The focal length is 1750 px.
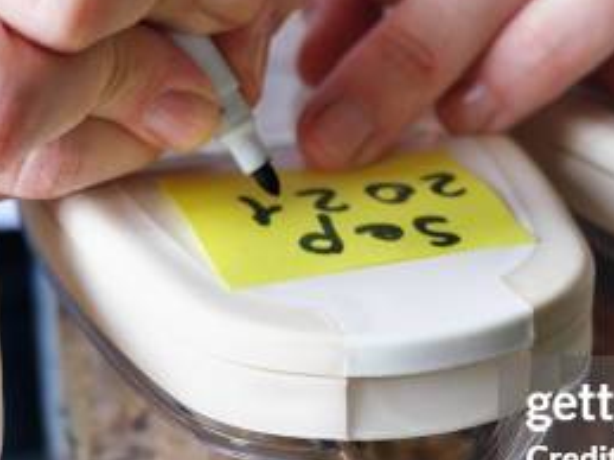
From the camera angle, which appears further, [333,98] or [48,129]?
[333,98]

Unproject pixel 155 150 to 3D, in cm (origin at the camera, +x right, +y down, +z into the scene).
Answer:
(-5, -3, 56)

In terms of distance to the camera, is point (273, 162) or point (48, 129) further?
point (273, 162)

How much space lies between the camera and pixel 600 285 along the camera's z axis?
65cm

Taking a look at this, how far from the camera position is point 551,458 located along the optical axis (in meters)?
0.56

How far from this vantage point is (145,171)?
0.58 metres

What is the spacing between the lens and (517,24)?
0.62 metres

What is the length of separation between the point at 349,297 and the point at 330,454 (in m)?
0.05

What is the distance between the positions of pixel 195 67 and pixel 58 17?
69 millimetres

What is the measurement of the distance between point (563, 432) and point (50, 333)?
0.79 feet

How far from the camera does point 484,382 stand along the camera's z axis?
19.7 inches

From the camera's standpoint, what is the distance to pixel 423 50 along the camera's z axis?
61 cm

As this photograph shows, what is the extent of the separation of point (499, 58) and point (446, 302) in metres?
0.15

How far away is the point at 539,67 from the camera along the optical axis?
62cm

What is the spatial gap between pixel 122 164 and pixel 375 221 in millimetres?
82

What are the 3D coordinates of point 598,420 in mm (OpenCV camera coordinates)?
(93, 61, 557)

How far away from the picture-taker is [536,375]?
0.52m

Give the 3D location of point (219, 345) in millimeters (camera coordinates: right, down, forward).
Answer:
(-25, 32, 495)

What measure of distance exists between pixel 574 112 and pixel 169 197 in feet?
0.56

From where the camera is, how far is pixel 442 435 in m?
0.56
